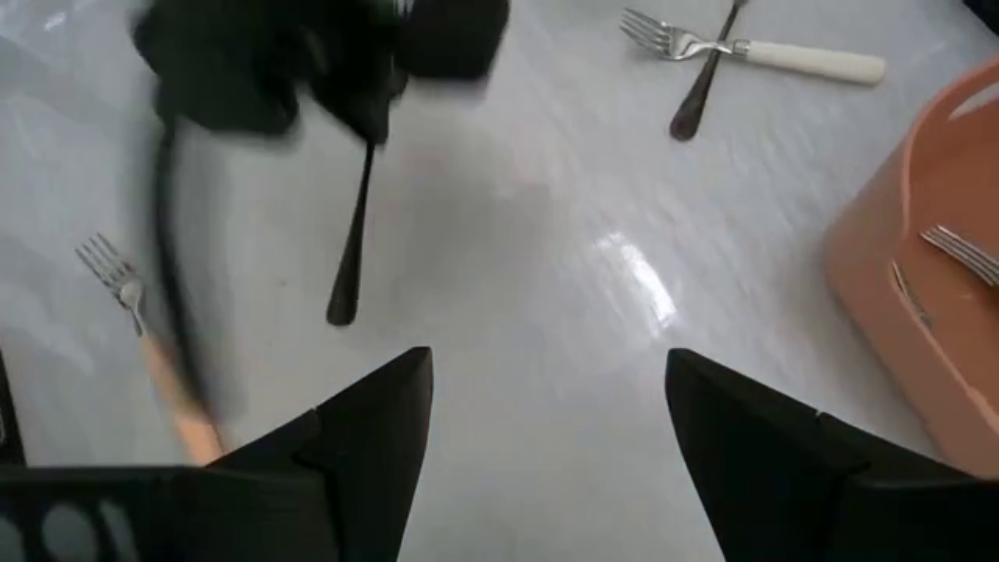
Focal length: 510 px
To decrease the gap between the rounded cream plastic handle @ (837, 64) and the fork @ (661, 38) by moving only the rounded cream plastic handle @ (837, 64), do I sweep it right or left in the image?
left
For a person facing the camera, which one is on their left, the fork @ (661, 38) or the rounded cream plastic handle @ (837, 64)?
the rounded cream plastic handle
